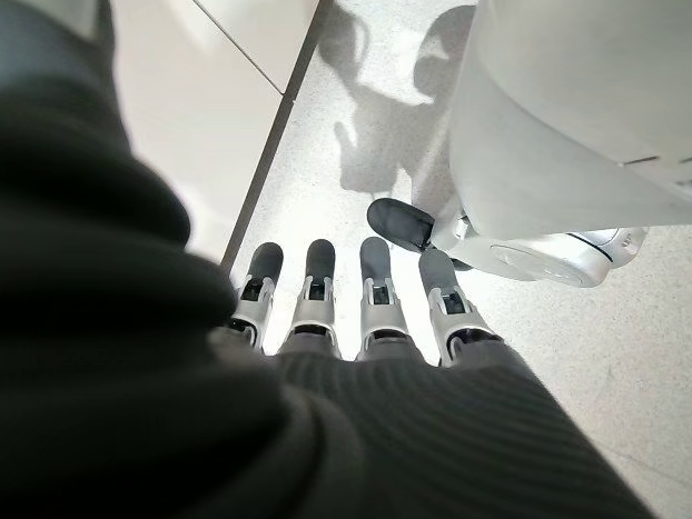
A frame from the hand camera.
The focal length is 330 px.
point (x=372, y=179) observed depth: 51.3 cm
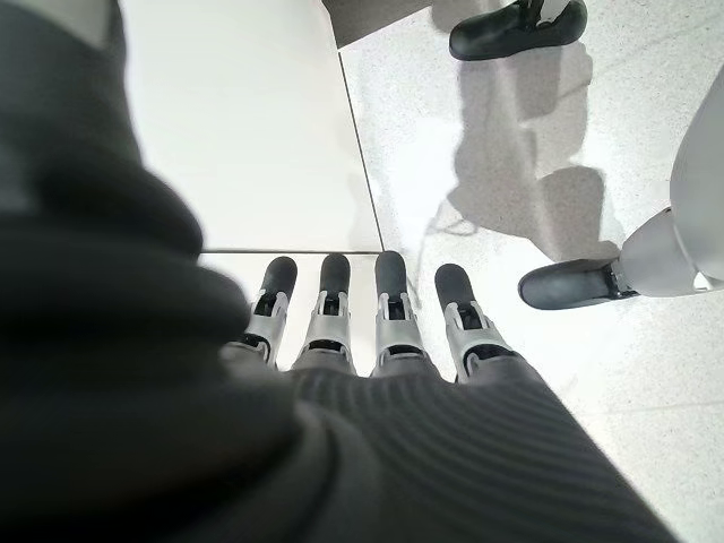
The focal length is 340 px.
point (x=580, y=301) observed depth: 42.9 cm
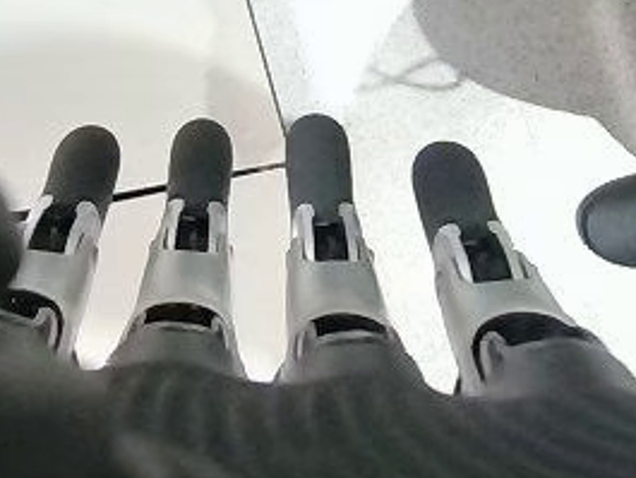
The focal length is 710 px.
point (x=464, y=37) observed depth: 50.8 cm
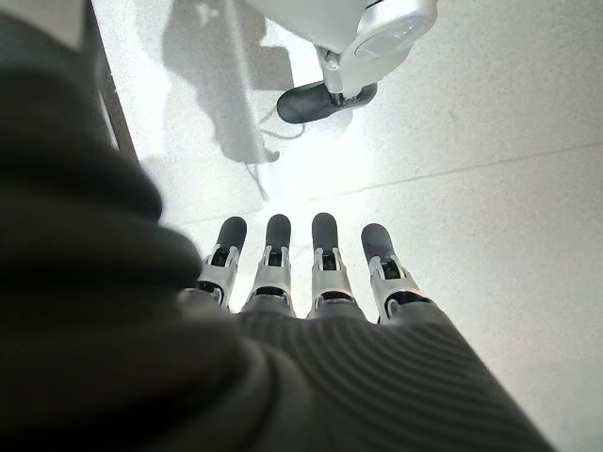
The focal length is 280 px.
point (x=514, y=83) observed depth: 45.0 cm
